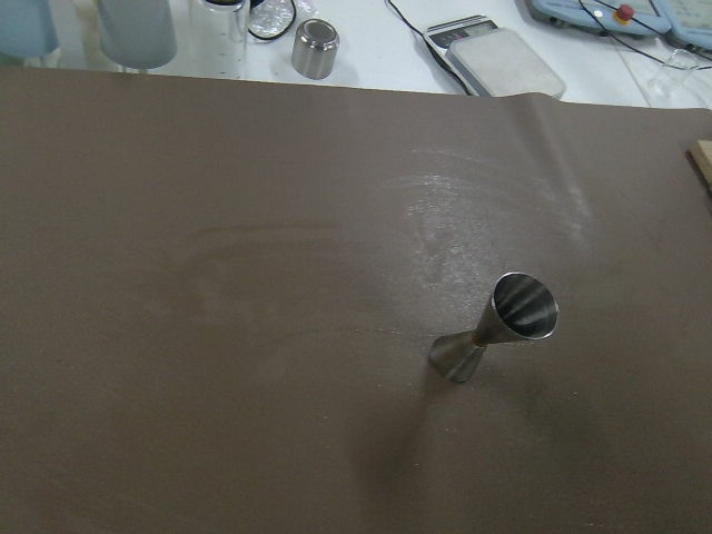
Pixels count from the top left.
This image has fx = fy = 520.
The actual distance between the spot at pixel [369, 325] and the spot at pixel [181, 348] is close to 149 mm.
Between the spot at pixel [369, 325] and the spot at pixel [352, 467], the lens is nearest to the spot at pixel [352, 467].
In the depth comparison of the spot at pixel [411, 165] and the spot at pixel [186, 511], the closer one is the spot at pixel [186, 511].
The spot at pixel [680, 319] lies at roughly 526 mm from the camera.
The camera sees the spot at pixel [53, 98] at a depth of 451 mm.
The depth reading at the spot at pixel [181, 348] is 382 mm.
